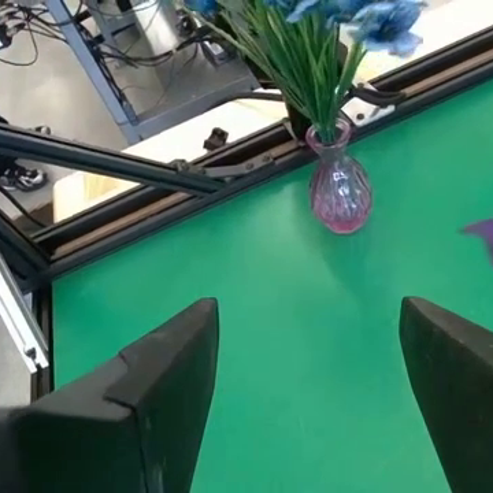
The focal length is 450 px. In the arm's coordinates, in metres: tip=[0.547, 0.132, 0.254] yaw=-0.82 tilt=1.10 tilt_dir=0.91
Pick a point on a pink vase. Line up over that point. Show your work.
Pink vase: pixel (341, 192)
Where the gripper would land: below the picture
Error right in the picture ≈ -0.001 m
Error up in the picture ≈ 0.235 m
Picture right, in the arm's axes = (cos(yaw), sin(yaw)) = (cos(-0.82), sin(-0.82)) = (0.682, -0.731)
Picture up, in the arm's axes = (-sin(yaw), cos(yaw)) = (0.731, 0.682)
Move = error right * picture right + error up * picture up = -0.001 * (0.682, -0.731) + 0.235 * (0.731, 0.682) = (0.171, 0.161) m
New position = tip + move = (0.547, 0.132) + (0.171, 0.161) = (0.718, 0.293) m
Distance to move = sqrt(0.171^2 + 0.161^2) = 0.235 m
Lined up before the move (within 0.02 m)? 0.235 >= 0.02, so no
